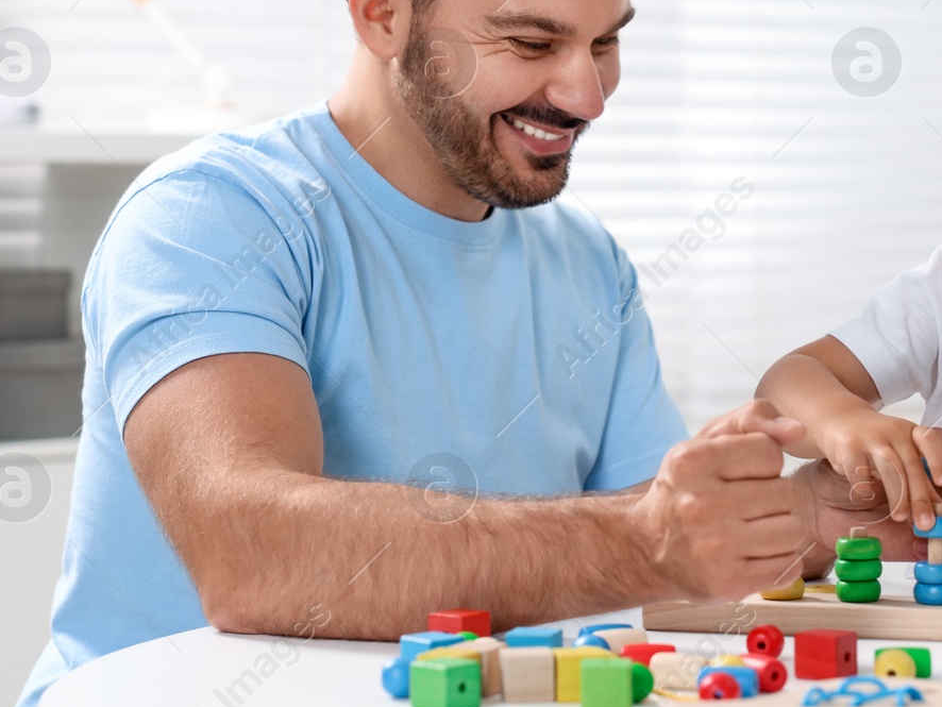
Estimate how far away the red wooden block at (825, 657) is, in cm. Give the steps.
Edge pixels: (794, 653), (856, 653)
True size ≈ 3.3 cm
Apparent size = 856 - 794 = 62 px
Focal length ≈ 1560 px
Distance = focal length * true size / apparent size = 1560 * 3.3 / 62 = 83.0 cm
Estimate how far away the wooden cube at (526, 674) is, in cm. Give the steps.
Edge pixels: (500, 673), (554, 673)
True size ≈ 2.7 cm
Apparent size = 554 - 500 = 54 px
Distance = focal length * true size / apparent size = 1560 * 2.7 / 54 = 78.0 cm
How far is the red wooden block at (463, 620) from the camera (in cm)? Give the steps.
Edge pixels: (427, 618), (491, 624)
True size ≈ 3.5 cm
Apparent size = sqrt((491 - 427)^2 + (624 - 618)^2) = 64 px
Distance = focal length * true size / apparent size = 1560 * 3.5 / 64 = 85.3 cm
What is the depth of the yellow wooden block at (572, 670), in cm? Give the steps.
Edge pixels: (553, 654), (614, 654)
True size ≈ 3.0 cm
Apparent size = 614 - 553 = 61 px
Distance = focal length * true size / apparent size = 1560 * 3.0 / 61 = 76.7 cm
